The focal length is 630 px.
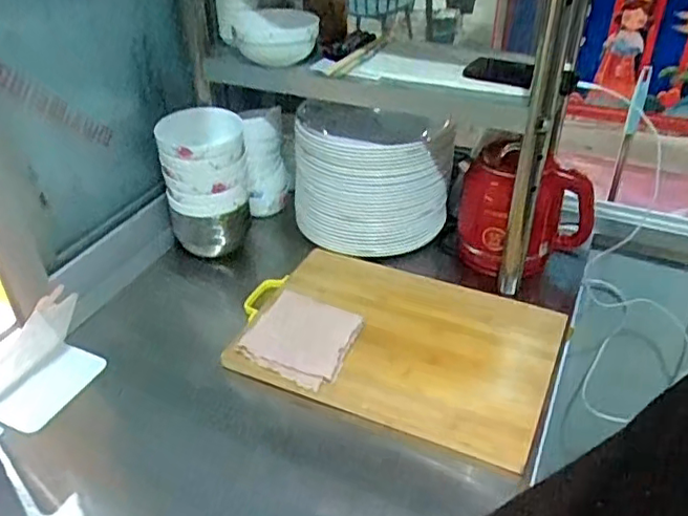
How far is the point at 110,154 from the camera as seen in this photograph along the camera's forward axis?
43.21 inches

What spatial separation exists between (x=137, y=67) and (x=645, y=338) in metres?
1.09

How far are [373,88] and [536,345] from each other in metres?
0.53

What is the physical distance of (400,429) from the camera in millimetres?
820

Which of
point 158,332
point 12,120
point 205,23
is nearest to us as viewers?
point 12,120

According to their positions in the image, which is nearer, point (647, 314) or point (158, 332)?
point (647, 314)

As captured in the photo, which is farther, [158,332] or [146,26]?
[158,332]

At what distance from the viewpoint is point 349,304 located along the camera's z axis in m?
1.03

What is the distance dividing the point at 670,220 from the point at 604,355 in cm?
29.3

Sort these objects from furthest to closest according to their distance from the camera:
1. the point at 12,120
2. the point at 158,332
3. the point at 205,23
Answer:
1. the point at 158,332
2. the point at 205,23
3. the point at 12,120

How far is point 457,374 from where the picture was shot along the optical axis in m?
0.87

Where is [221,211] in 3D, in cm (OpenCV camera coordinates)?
(-22.6, -8.6, 116.8)

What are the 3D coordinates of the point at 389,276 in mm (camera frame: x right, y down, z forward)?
(79, 32, 1102)

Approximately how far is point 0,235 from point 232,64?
22.03 inches

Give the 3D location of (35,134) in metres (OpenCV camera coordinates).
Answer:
(-0.520, -0.207, 1.056)

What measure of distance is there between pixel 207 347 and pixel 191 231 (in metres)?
0.32

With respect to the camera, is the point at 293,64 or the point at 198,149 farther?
the point at 293,64

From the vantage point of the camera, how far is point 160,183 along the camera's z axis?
44.88 inches

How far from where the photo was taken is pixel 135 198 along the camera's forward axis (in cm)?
116.0

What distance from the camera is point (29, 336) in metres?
0.88

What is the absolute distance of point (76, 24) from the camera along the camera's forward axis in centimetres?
101.5

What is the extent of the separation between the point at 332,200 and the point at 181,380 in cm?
61.2

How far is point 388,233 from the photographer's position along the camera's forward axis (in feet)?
3.80
